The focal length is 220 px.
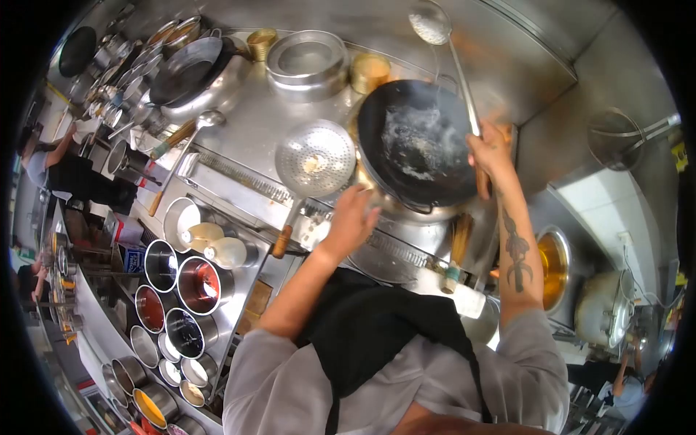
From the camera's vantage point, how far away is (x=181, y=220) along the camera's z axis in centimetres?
62.8

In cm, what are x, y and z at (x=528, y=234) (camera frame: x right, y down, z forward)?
(31.0, 2.8, 29.1)

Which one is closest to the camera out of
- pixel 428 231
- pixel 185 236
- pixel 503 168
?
pixel 503 168

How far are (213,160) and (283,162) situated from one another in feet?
1.163

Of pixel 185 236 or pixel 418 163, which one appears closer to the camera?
pixel 185 236

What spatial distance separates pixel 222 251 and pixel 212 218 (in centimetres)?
26.1

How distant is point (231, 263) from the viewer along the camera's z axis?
0.529m

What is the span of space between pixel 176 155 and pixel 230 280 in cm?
54.6

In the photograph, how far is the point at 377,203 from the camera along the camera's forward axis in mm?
745

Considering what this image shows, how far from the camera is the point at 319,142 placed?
0.732 meters

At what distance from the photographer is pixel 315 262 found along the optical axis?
42.1cm

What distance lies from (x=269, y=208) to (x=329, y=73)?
565 mm

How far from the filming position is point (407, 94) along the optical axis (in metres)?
0.665

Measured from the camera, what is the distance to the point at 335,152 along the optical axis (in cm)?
73.1

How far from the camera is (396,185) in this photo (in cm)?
68.4

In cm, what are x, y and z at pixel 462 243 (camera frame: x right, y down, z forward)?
(38.4, 8.7, 68.1)

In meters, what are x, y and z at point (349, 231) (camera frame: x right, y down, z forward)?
(0.003, 0.026, 0.431)

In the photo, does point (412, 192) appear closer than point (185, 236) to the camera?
No

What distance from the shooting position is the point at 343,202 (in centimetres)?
45.7

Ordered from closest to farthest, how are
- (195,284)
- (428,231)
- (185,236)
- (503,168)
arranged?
(503,168)
(185,236)
(195,284)
(428,231)

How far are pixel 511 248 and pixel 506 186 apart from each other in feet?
0.357

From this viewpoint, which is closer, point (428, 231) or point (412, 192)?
point (412, 192)

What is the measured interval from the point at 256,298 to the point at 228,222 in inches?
15.10
